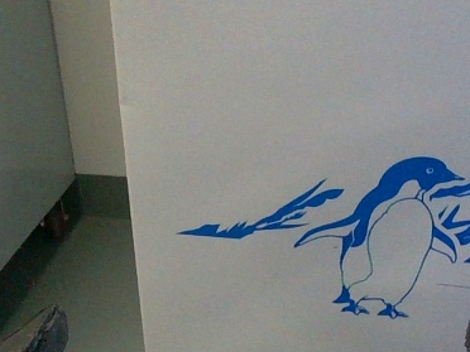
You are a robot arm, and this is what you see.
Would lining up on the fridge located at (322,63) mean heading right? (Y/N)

Y

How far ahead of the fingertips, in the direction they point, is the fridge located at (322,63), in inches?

Approximately 8.8 inches.

